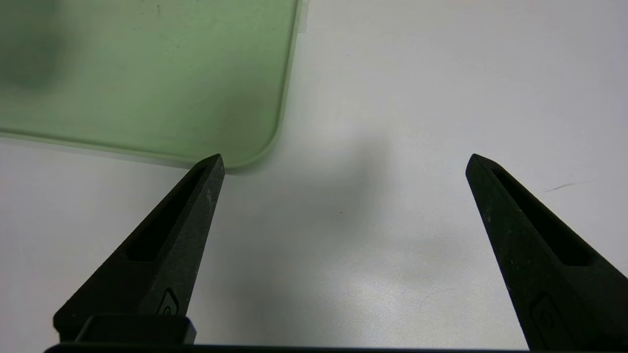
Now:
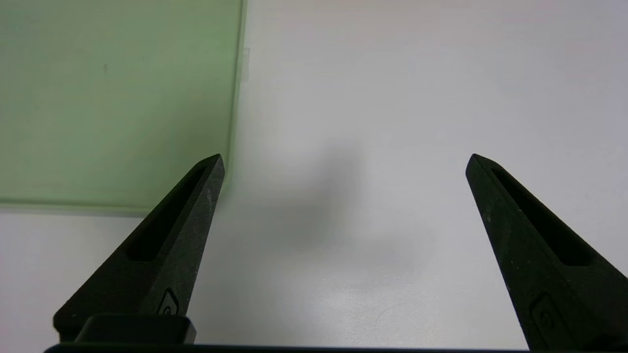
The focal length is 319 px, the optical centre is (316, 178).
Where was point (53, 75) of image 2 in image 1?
[107, 13]
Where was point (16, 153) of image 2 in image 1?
[68, 91]
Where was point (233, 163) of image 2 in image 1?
[282, 122]
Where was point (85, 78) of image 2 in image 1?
[138, 18]
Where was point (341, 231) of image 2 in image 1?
[391, 207]
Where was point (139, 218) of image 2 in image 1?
[182, 170]
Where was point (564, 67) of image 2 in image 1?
out of view
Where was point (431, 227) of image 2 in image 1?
hidden
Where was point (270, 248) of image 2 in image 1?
[313, 216]
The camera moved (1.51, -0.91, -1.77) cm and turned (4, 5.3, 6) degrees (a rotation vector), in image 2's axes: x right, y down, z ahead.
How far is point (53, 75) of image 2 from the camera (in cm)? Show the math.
Match in image 1: (107, 13)
Lens distortion: small
With the camera's turn undone = (107, 13) rotated by (-4, -5.3, -6) degrees = (54, 55)
Disparity in y = 55 - 75 = -20 px
Pixels from centre = 55 - 178 = -123 px
Depth = (focal length * move down - pixels from centre * move ahead) / disparity = (319 * (-0.91) - (-123) * (-1.77)) / (-20) = (-290.29 - 217.71) / (-20) = -508 / (-20) = 25.4 cm
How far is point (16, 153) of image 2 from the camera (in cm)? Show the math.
Match in image 1: (68, 91)
Lens distortion: small
With the camera's turn undone = (68, 91) rotated by (-4, -5.3, -6) degrees = (14, 138)
Disparity in y = 138 - 153 = -15 px
Pixels from centre = 138 - 178 = -40 px
Depth = (focal length * move down - pixels from centre * move ahead) / disparity = (319 * (-0.91) - (-40) * (-1.77)) / (-15) = (-290.29 - 70.8) / (-15) = -361.09 / (-15) = 24.1 cm
